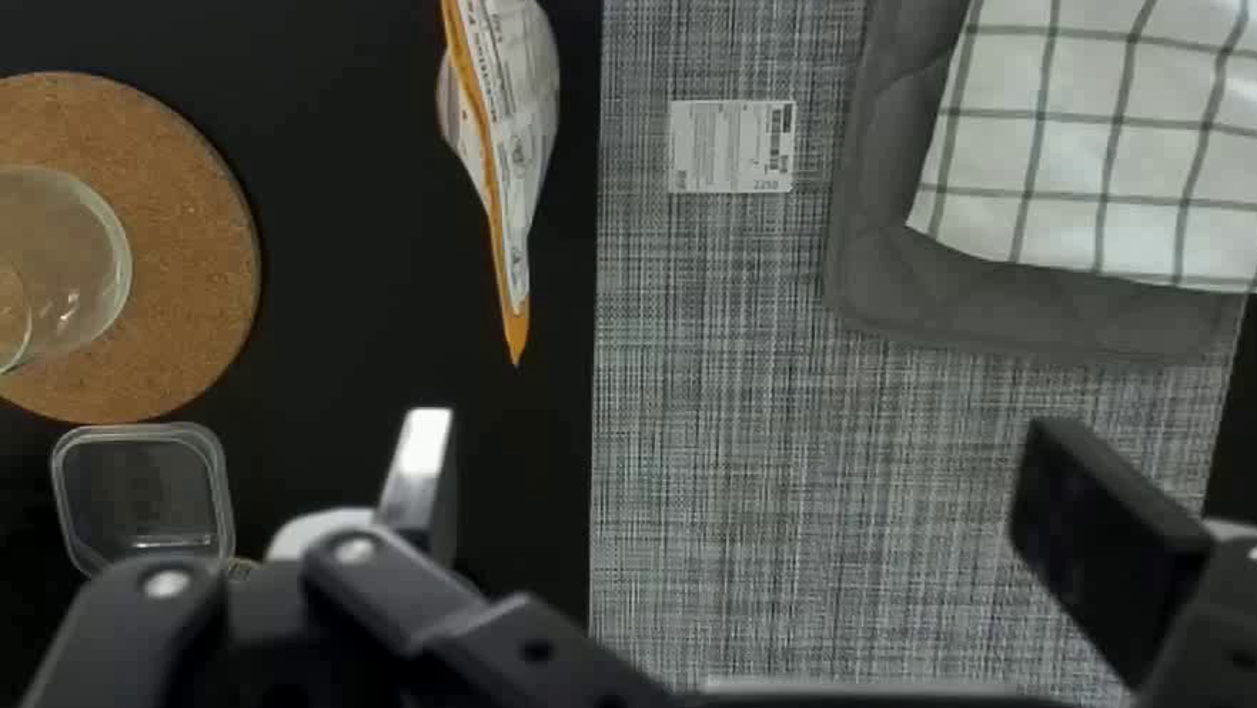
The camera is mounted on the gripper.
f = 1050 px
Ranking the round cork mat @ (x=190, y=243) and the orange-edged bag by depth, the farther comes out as the round cork mat.
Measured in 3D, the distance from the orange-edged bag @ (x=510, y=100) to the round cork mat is 23 cm.
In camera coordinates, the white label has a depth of 51 cm.
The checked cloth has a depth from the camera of 47 cm.
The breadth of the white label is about 6 cm.
